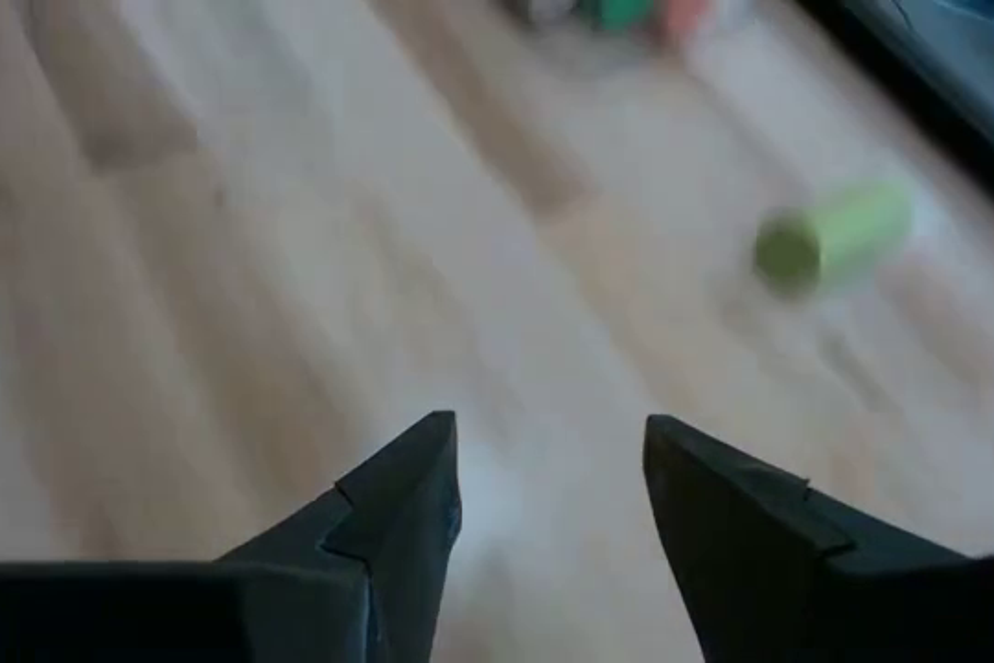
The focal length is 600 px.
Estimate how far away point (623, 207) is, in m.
0.249
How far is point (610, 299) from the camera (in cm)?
22.7
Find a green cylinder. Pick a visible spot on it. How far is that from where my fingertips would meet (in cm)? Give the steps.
Where the fingertips would meet: at (559, 437), depth ≈ 10.9 cm
Green cylinder: at (825, 242), depth ≈ 24.0 cm
Ahead = object depth − fingertip depth = 24.0 − 10.9 = 13.1 cm
Right of the fingertips ≈ 12.0 cm
Down from the fingertips ≈ -5.6 cm
Total distance = √(ahead² + right² + down²) = √(13.1² + 12.0² + (-5.6)²) = 18.6 cm
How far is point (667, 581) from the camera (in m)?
0.185
